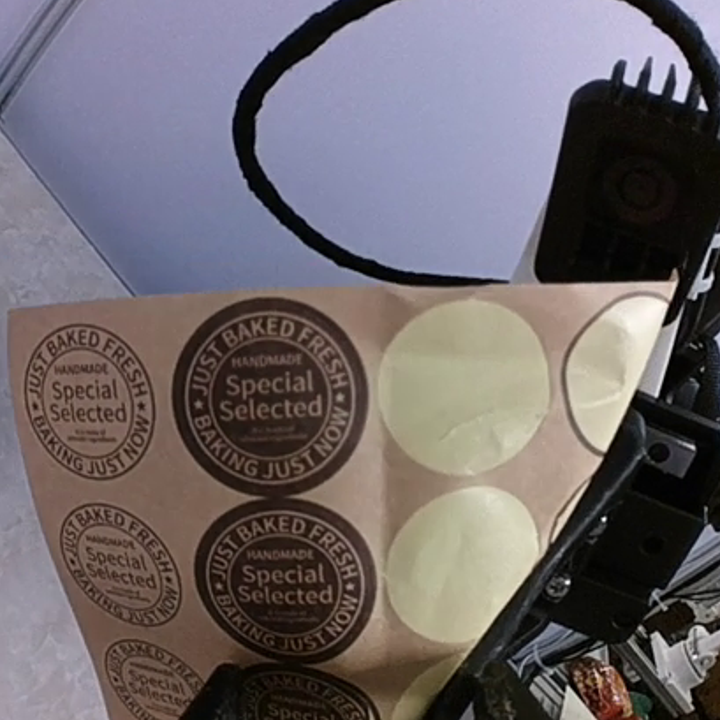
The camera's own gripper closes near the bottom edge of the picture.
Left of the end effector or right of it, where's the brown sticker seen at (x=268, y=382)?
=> left
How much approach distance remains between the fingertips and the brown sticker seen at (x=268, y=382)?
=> 0.7 cm
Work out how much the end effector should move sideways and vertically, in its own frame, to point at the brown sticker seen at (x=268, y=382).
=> 1.2 cm to the left, then 5.2 cm up
